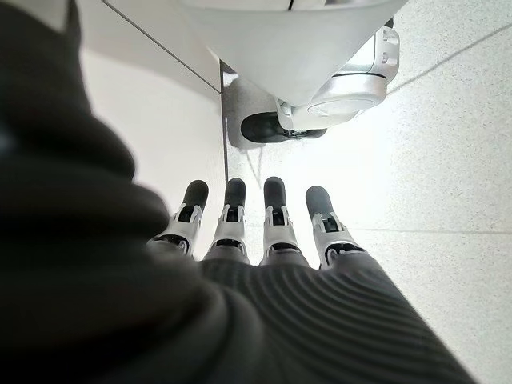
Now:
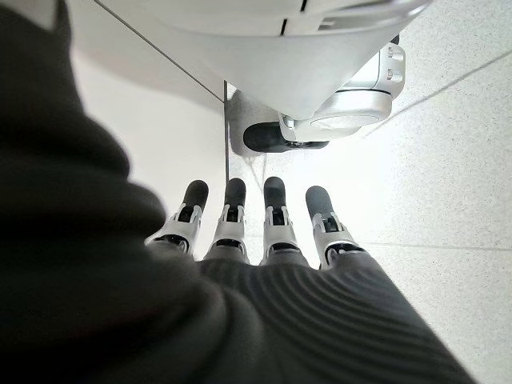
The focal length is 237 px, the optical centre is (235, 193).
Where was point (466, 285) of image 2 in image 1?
[462, 268]
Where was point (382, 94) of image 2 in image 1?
[378, 77]
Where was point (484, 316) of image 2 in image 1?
[480, 298]
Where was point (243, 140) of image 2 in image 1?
[241, 131]
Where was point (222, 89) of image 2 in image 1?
[218, 79]
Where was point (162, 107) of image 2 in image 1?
[159, 99]
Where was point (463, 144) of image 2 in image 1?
[459, 129]
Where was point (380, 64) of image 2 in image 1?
[375, 47]
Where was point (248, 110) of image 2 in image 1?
[245, 100]
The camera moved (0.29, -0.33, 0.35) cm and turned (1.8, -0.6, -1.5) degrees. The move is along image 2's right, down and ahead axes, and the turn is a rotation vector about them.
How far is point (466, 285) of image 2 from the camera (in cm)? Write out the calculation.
Same point in image 1: (462, 268)
Lens distortion: small
With the camera's turn undone = (462, 268) rotated by (-1.8, 0.6, 1.5) degrees = (467, 283)
Shift in y = 283 - 285 = -2 px, too small to triangulate
Estimated depth: about 45.9 cm
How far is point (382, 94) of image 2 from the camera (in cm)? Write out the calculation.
Same point in image 1: (378, 77)
Lens distortion: small
With the camera's turn undone = (378, 77) rotated by (-1.8, 0.6, 1.5) degrees = (382, 89)
Shift in y = 89 - 94 = -5 px, too small to triangulate
Estimated depth: about 20.2 cm
